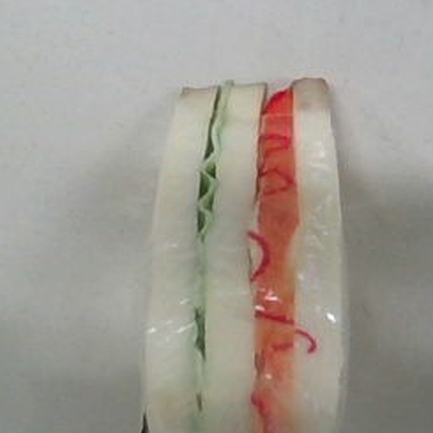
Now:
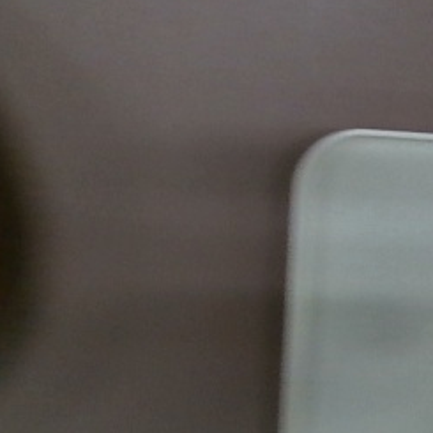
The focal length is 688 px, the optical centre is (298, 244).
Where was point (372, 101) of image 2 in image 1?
out of view
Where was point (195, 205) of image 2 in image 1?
out of view
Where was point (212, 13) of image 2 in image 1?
out of view
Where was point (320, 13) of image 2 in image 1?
out of view
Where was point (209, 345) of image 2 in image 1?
out of view
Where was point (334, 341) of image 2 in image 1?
out of view
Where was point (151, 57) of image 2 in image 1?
out of view
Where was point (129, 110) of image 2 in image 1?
out of view
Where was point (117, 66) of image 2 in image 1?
out of view
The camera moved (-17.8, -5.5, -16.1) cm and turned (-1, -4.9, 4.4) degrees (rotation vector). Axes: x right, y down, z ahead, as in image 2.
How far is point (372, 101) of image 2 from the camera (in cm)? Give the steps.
Same point in image 1: out of view, so can't triangulate
Depth ~ 36.0 cm
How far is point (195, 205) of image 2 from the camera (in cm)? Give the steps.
Same point in image 1: out of view, so can't triangulate
Depth ~ 38.0 cm
